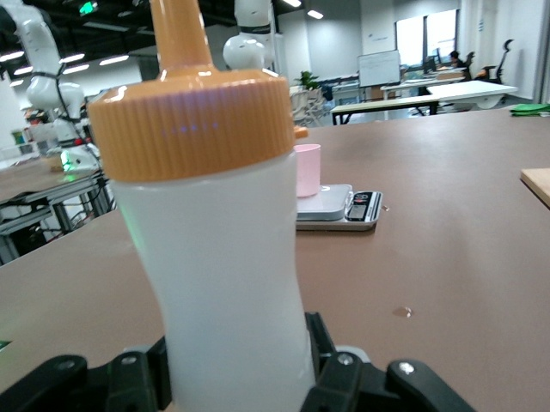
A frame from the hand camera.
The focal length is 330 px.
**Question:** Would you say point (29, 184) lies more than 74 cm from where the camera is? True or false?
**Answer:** True

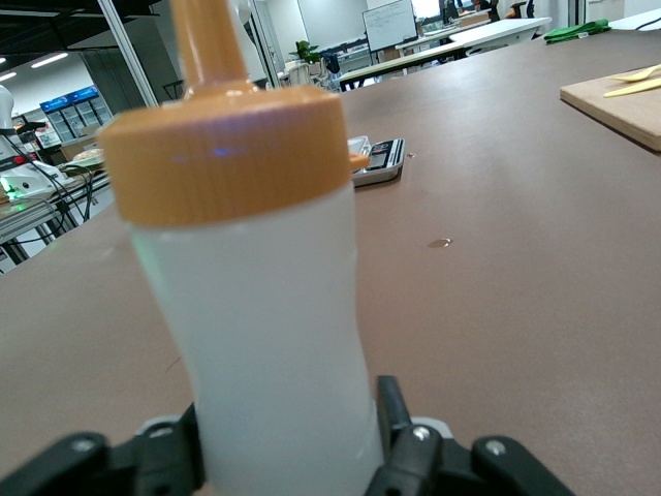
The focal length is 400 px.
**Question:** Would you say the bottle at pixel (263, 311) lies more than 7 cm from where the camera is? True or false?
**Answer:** True

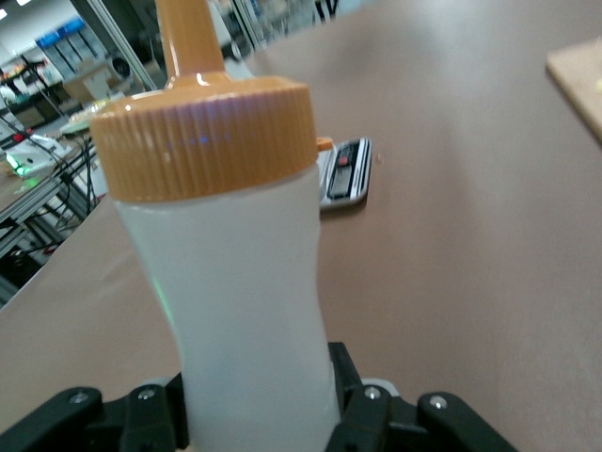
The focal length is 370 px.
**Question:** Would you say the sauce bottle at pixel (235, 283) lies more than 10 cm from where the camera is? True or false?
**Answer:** False

